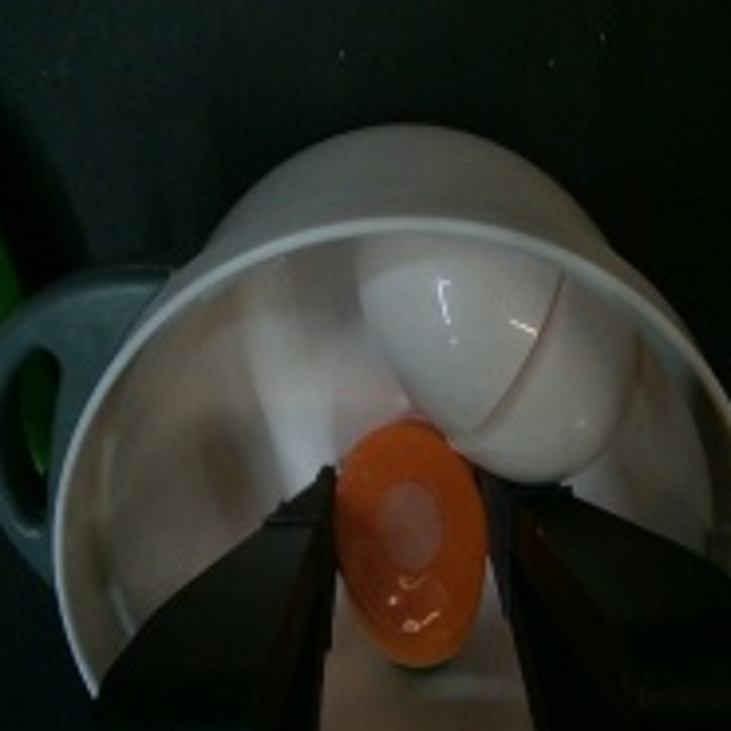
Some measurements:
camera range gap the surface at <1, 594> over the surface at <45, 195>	5.2 cm
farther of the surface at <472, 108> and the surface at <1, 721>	the surface at <1, 721>
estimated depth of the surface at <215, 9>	11.9 cm
